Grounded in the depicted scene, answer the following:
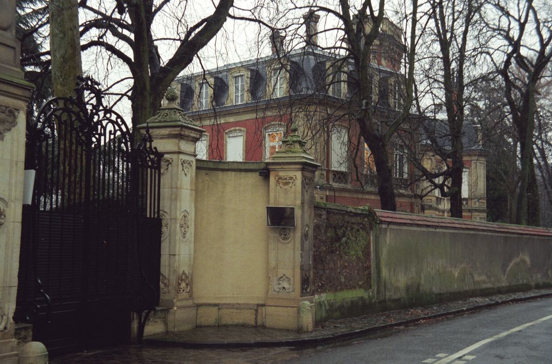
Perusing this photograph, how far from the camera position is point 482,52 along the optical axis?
23.1m

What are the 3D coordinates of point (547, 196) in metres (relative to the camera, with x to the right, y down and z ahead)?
(16.38, 0.84, 39.12)

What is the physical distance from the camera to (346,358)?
29.7 ft

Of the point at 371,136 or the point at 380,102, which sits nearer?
the point at 371,136

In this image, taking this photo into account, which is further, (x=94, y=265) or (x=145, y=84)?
(x=145, y=84)

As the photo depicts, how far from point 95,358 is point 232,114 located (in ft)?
98.3

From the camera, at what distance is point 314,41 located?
2056 centimetres

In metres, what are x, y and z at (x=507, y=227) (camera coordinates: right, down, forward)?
(7.98, 1.56, 22.38)

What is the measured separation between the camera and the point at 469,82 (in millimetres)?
23078

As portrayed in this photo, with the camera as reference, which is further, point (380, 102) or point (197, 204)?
point (380, 102)

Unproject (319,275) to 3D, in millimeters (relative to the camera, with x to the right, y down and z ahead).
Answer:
(867, 1840, 12812)

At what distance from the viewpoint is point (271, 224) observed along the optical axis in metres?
12.0

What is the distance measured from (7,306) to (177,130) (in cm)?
475

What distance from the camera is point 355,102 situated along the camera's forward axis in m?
20.0

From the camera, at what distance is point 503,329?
12.1 meters

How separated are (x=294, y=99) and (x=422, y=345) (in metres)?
10.7

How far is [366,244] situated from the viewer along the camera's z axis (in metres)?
14.7

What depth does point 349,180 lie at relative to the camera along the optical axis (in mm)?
35594

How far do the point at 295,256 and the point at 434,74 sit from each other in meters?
12.4

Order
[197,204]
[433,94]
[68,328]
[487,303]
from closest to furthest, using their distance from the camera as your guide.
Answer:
[68,328] → [197,204] → [487,303] → [433,94]

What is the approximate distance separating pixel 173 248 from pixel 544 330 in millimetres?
6855

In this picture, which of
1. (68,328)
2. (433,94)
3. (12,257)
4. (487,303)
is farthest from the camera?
(433,94)

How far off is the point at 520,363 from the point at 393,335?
347cm
